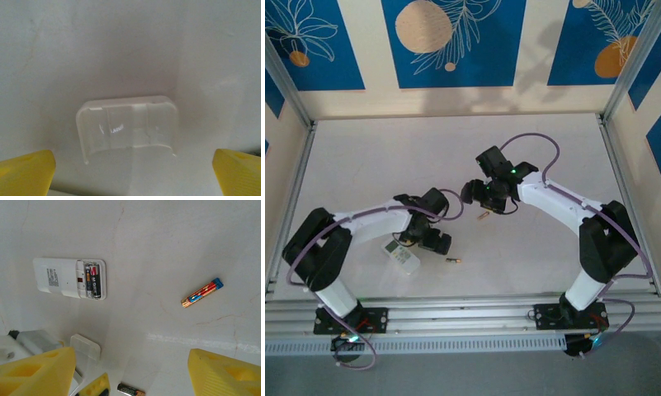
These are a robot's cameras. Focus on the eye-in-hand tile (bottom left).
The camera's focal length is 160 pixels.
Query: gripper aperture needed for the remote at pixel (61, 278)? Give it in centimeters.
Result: About 5.3cm, judging by the image.
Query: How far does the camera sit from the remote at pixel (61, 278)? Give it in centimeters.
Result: It's about 22.4cm away.
